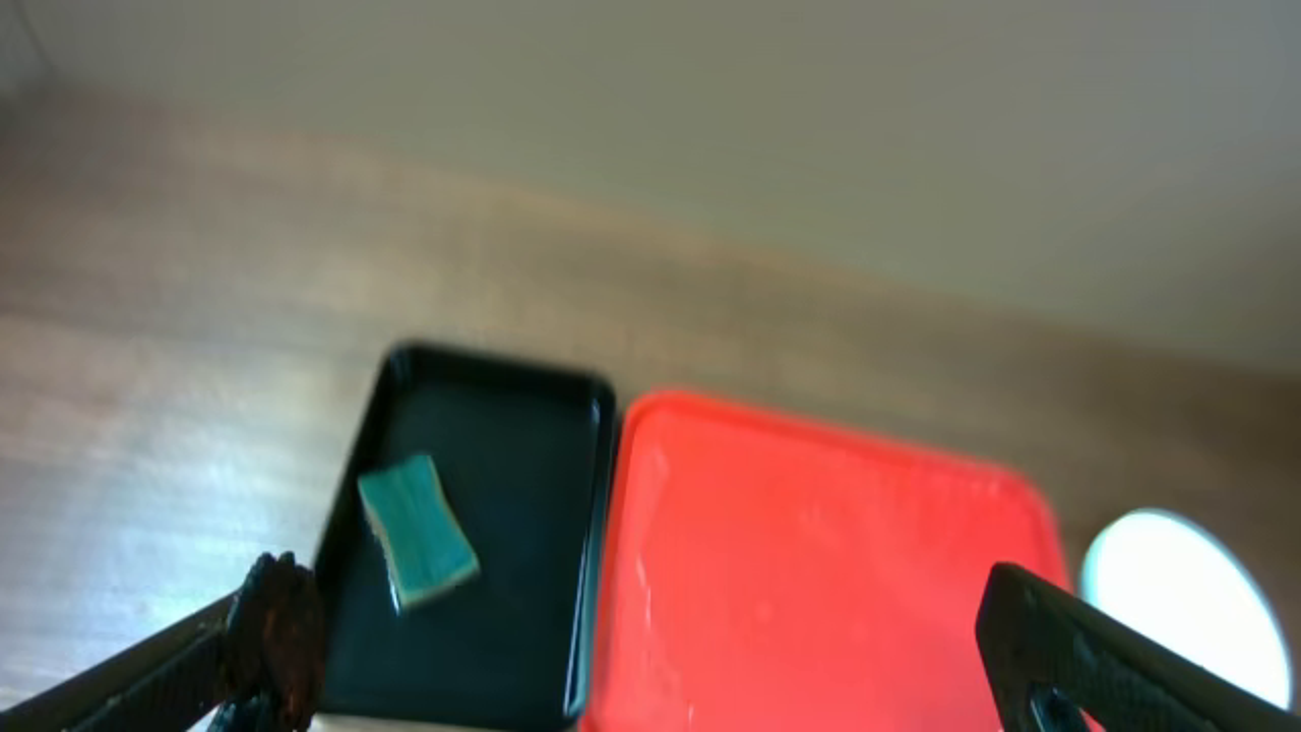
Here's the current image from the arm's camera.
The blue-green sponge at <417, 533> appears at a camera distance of 0.450 m.
